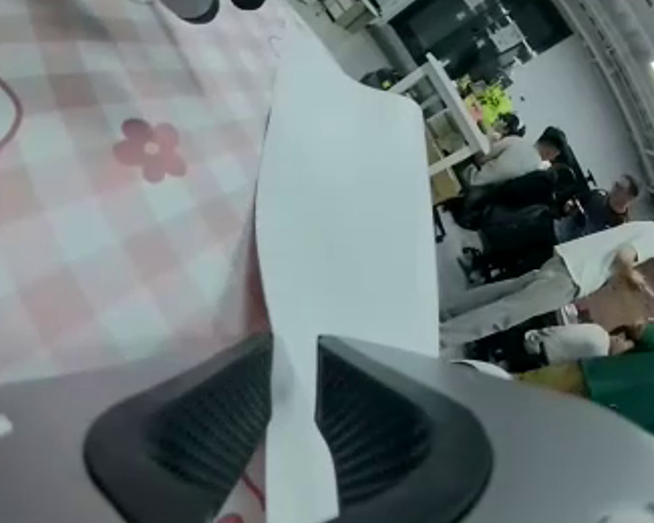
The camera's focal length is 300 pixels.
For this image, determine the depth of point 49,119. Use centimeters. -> Roughly 8.5 cm.
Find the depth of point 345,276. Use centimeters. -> Roughly 19.9 cm.
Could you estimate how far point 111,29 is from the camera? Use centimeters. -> Roughly 11.0 cm.
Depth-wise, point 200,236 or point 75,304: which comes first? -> Point 75,304.
